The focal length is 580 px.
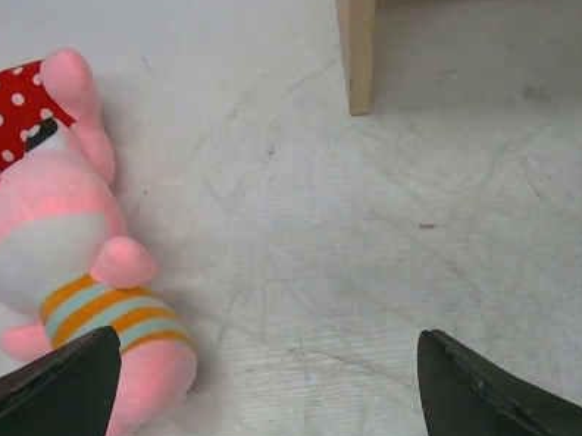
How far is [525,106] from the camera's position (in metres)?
0.420

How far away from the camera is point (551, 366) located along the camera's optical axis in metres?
0.347

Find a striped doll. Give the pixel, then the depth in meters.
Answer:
[65,267], 0.318 meters

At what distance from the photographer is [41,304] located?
12.91 inches

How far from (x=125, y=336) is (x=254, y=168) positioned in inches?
6.58

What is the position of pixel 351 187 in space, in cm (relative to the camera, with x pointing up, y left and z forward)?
(2.1, -4.2, 40.9)

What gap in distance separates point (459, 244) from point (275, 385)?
6.00 inches

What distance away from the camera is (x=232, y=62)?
1.513 ft

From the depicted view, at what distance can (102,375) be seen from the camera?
0.133 meters

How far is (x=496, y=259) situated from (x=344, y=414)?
0.465ft

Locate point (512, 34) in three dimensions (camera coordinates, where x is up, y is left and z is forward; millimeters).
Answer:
(136, -165, 445)

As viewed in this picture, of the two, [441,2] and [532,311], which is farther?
[441,2]

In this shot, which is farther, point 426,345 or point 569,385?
point 569,385

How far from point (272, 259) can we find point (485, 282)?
0.463 ft

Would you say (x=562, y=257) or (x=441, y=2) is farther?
(x=441, y=2)

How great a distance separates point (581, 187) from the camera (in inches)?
15.41

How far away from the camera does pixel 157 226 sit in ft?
1.352

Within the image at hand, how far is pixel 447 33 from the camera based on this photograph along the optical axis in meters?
0.451
